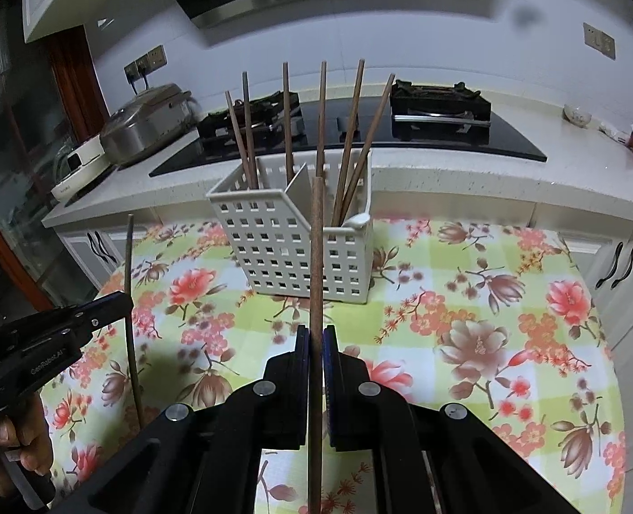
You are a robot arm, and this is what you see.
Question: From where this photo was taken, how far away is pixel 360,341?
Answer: 27.1cm

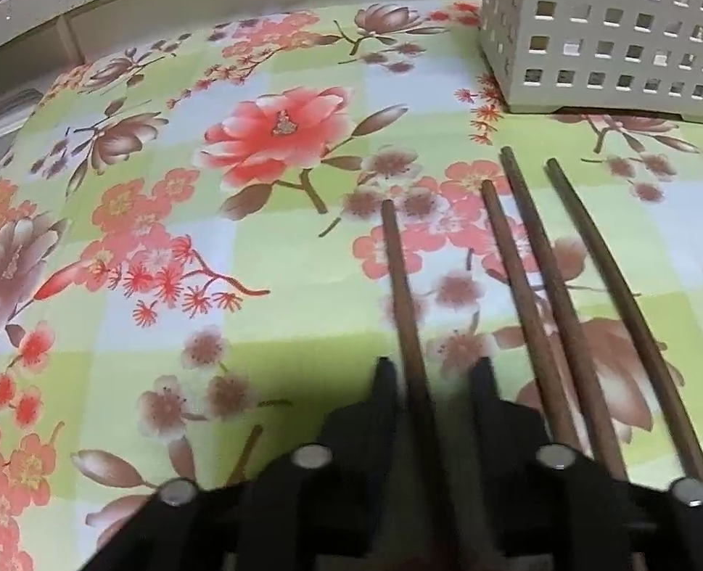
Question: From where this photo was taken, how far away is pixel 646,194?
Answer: 16.3cm

